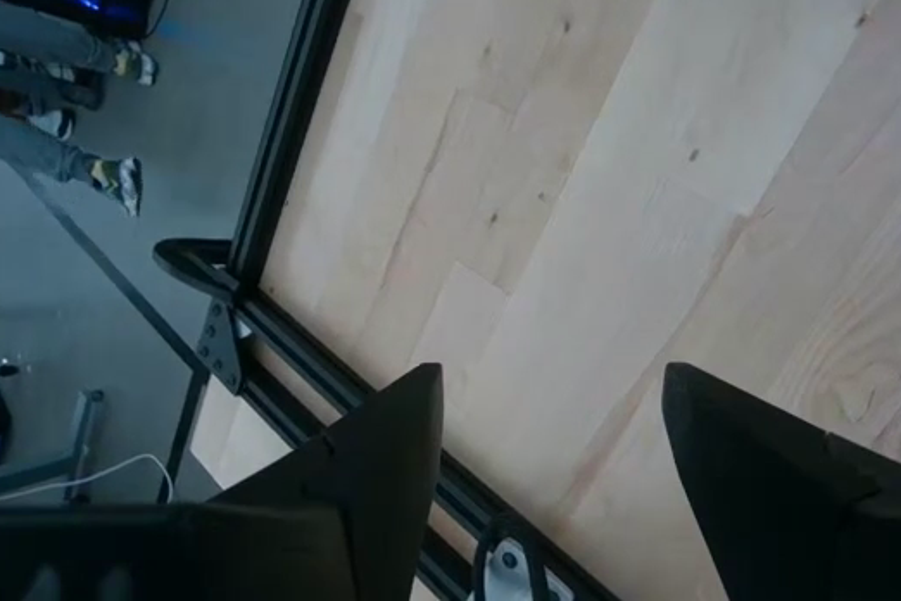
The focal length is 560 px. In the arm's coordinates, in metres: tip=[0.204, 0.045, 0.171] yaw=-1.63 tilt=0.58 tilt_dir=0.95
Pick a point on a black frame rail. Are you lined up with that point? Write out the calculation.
Black frame rail: at (216, 265)
Where the gripper would land: (713, 316)
Gap right in the image: about -0.379 m
Gap up in the image: about 0.026 m
Image right, in the arm's axes = (cos(yaw), sin(yaw)) = (cos(-1.63), sin(-1.63)) = (-0.059, -0.998)
Image up, in the arm's axes = (-sin(yaw), cos(yaw)) = (0.998, -0.059)
Move = gap right * image right + gap up * image up = -0.379 * (-0.059, -0.998) + 0.026 * (0.998, -0.059) = (0.048, 0.377) m
Goal = tip + move = (0.204, 0.045) + (0.048, 0.377) = (0.252, 0.422) m
Distance to move = sqrt(0.048^2 + 0.377^2) = 0.380 m
Lined up (within 0.02 m)? 0.380 >= 0.02, so no
